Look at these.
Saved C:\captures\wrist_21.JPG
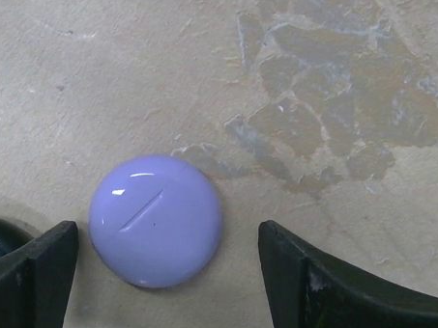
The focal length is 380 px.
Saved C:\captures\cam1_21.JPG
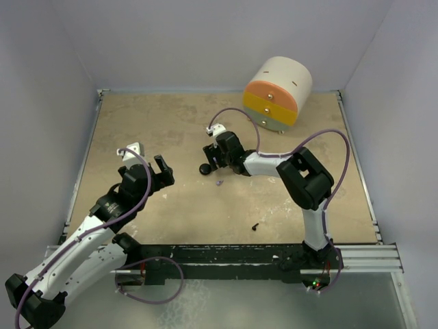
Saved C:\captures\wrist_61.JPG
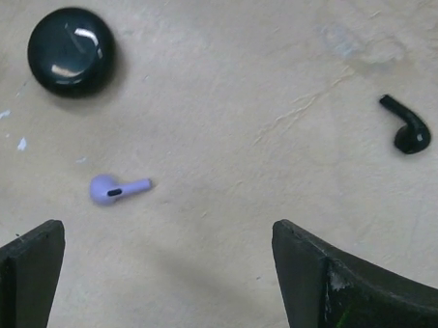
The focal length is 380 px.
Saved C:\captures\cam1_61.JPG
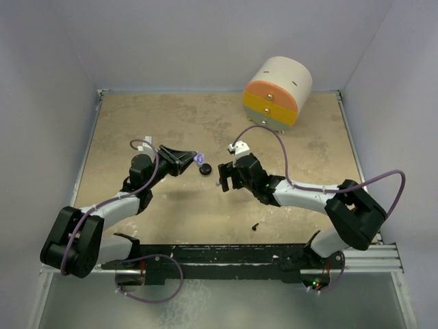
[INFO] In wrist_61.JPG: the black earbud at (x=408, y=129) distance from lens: 19 centimeters
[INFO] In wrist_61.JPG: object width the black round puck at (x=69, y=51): 5 centimeters
